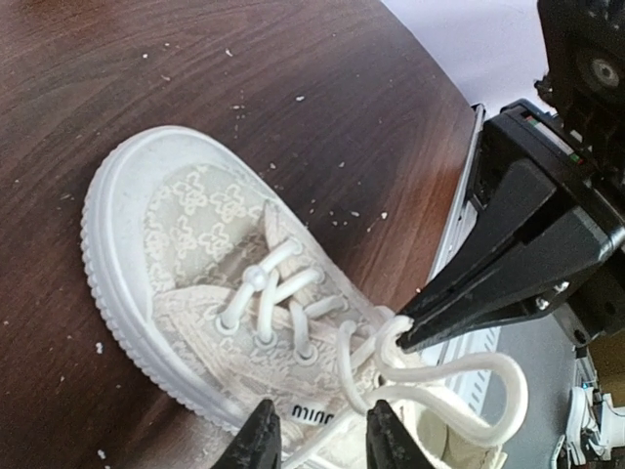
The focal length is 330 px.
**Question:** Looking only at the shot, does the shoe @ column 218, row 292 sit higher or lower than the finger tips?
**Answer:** higher

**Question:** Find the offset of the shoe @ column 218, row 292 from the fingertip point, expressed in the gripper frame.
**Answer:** 3.9 cm left, 2.3 cm up, 3.4 cm forward

